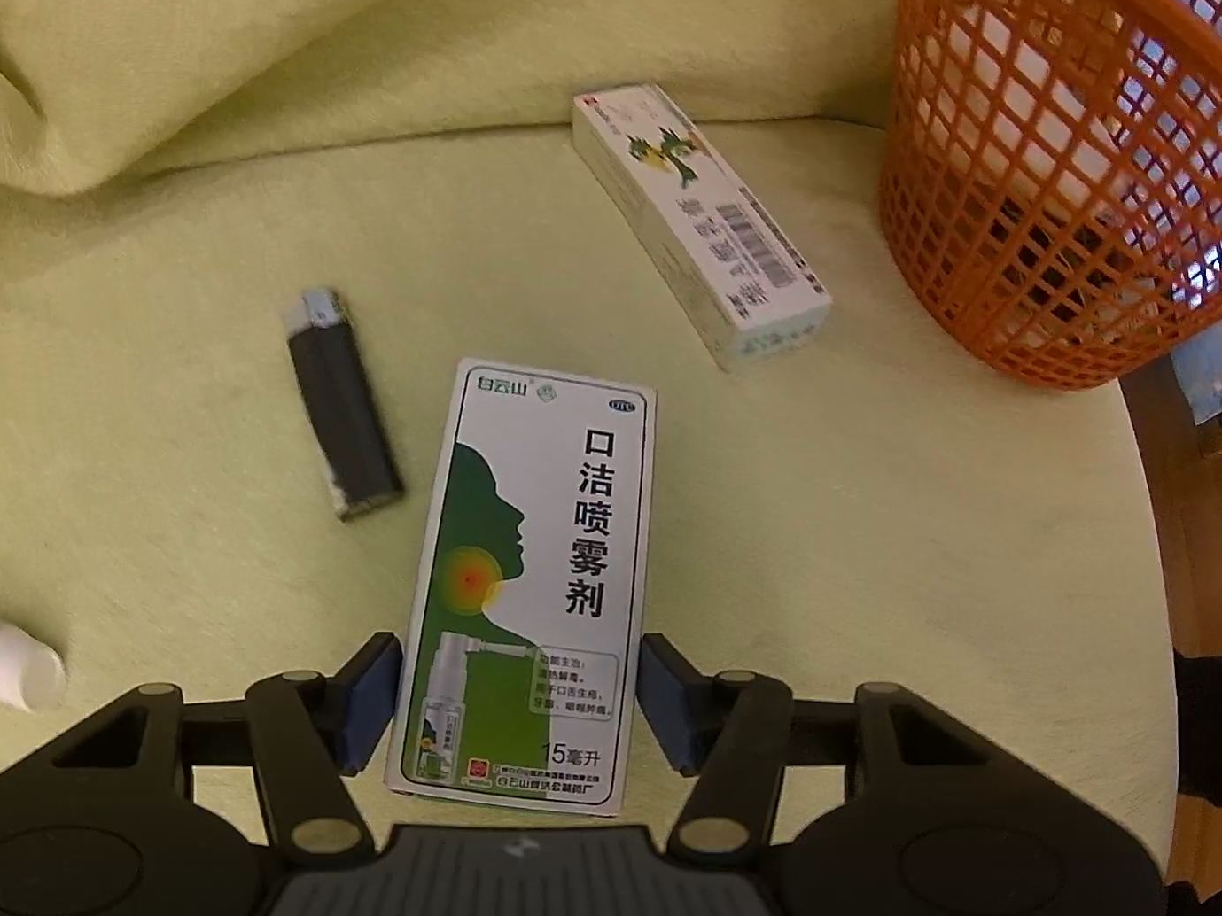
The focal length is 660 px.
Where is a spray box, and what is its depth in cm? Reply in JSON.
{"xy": [530, 581], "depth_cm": 13.8}
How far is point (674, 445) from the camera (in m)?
0.202
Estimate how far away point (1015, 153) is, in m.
0.134
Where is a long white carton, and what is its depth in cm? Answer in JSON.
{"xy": [701, 224], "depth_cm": 19.7}
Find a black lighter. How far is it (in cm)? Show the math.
Pixel: (341, 402)
Opposite edges: (306, 412), (373, 391)
Size in pixels = √((373 - 306)² + (412 - 391)²) = 70 px
Physical size ≈ 2.2 cm
Distance from the camera = focal length · physical size / size in pixels = 660 · 2.2 / 70 = 20.7 cm
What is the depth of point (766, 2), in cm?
19.4
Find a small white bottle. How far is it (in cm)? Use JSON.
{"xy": [3, 670], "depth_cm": 16.0}
